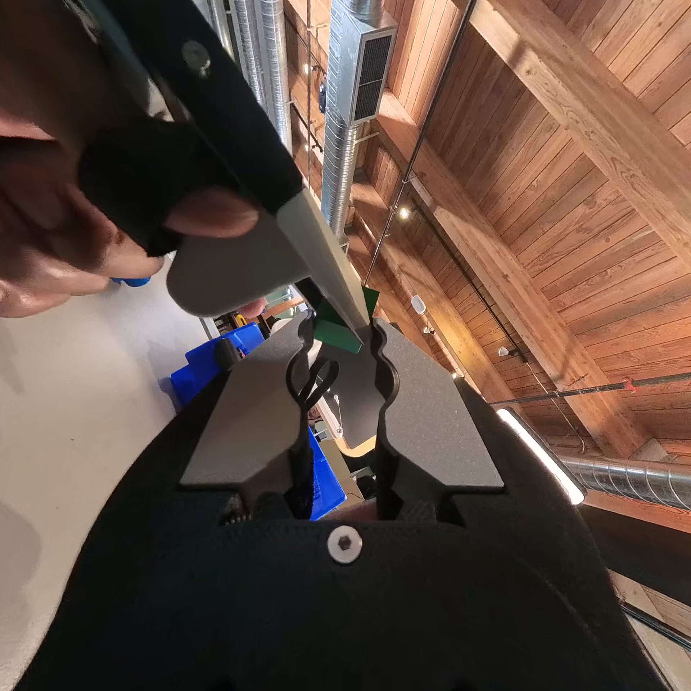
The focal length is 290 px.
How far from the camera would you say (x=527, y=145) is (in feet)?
7.447

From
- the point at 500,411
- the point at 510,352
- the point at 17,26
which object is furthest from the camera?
the point at 510,352

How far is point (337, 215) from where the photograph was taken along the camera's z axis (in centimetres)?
411.1

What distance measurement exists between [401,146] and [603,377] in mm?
2945

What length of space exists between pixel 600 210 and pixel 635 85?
68.1cm

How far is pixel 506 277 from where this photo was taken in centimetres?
273.2

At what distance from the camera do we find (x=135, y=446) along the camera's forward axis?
186 mm

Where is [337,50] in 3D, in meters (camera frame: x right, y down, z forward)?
(-0.070, -2.437, 2.392)

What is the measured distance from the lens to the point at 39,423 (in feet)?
0.421

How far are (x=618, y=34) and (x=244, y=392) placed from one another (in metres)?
2.792

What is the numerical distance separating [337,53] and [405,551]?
11.214ft

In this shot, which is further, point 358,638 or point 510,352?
point 510,352

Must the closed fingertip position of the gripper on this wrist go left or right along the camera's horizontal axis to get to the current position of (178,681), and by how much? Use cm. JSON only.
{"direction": "left", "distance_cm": 2.0}

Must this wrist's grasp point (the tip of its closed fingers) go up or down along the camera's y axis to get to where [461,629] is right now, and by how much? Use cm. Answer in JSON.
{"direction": "down", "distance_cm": 5.7}

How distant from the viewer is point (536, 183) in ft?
7.700

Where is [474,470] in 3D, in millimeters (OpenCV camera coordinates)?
(30, 29, 67)

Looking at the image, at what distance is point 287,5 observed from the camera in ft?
13.149

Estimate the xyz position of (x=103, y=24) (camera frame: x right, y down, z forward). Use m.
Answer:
(-0.060, -0.079, 0.072)

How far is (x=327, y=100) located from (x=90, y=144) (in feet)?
11.990

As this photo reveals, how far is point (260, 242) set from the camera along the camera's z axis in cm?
10.0

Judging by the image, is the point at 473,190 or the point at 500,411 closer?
the point at 500,411

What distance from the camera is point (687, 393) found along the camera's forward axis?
2.094 metres

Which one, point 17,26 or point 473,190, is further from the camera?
point 473,190

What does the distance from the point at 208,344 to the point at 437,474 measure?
0.921ft

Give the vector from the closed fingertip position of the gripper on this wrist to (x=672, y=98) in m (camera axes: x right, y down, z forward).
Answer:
(1.756, -1.309, 1.405)

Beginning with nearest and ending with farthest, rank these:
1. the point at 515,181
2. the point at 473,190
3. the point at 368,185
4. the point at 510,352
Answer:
the point at 515,181 < the point at 473,190 < the point at 510,352 < the point at 368,185

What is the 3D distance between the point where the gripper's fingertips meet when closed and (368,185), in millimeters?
4890
